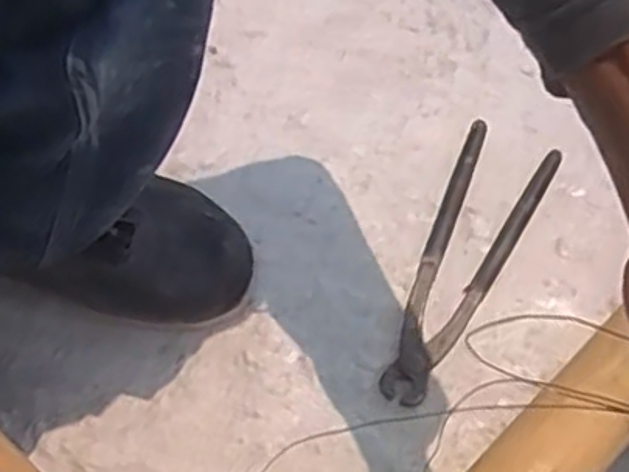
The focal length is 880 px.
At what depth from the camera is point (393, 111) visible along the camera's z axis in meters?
0.69

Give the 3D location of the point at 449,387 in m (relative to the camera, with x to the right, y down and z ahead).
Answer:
(0.093, 0.104, 0.599)

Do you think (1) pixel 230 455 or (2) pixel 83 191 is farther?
(1) pixel 230 455

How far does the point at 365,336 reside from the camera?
2.014ft

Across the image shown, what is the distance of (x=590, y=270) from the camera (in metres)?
0.63

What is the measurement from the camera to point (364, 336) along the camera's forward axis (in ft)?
2.01

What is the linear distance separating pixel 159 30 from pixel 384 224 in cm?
31.7

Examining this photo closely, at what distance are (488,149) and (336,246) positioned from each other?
0.15m

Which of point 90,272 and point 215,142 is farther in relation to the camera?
point 215,142

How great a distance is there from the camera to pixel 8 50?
1.101 ft

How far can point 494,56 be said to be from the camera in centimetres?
70.3

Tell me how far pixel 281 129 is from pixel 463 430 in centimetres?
26.5

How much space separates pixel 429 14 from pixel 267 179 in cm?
20.4

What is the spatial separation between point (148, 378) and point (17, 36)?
1.094ft

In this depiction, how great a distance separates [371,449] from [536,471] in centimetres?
12.2

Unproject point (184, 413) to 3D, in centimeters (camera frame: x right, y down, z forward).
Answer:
(-8.9, 12.1, 59.7)

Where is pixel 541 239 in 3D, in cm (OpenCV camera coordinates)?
(16.6, 0.3, 63.6)

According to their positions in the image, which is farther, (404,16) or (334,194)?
(404,16)

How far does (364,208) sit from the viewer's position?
2.139 feet

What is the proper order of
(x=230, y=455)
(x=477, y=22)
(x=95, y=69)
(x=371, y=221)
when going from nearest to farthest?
(x=95, y=69) < (x=230, y=455) < (x=371, y=221) < (x=477, y=22)

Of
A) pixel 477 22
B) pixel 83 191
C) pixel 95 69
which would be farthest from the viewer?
pixel 477 22

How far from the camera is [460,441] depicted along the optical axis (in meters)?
0.59

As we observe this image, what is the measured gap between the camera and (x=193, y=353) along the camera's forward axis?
0.62m
